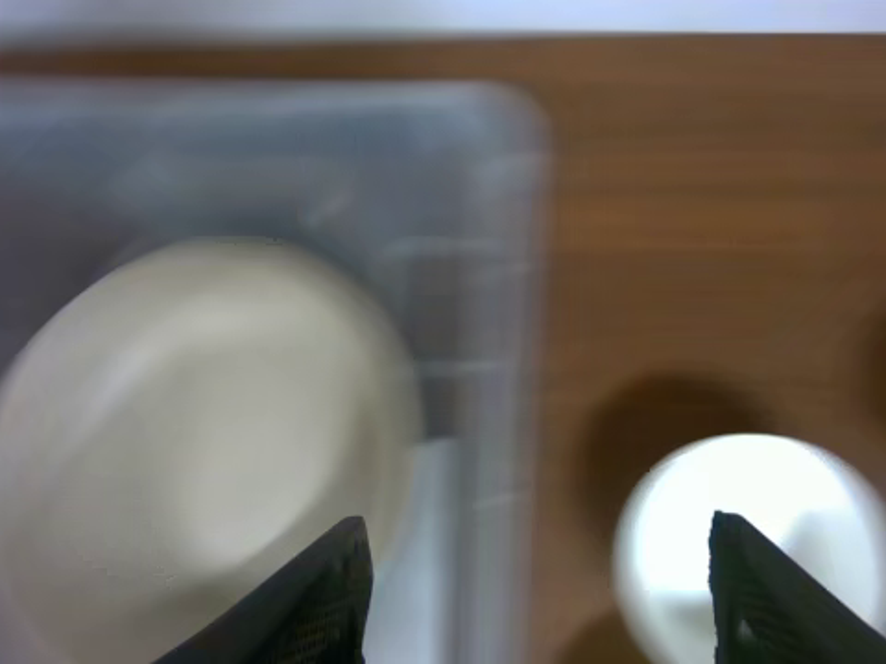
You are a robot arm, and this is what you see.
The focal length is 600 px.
1. Are my finger tips less than 0.7 m off from the white bowl at (202, 425)? (Y/N)
Y
